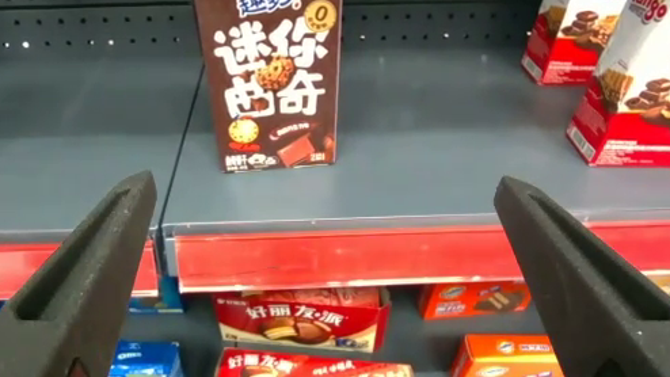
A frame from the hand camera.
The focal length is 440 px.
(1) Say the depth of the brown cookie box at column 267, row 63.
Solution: 0.283 meters
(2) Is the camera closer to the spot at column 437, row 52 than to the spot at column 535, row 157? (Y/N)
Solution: N
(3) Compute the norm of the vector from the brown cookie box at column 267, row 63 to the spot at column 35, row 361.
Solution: 0.245 meters
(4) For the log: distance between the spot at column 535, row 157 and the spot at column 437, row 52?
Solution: 0.197 meters
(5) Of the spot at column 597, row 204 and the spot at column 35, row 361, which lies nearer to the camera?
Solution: the spot at column 35, row 361
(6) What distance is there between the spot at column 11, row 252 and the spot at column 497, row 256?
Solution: 0.332 meters
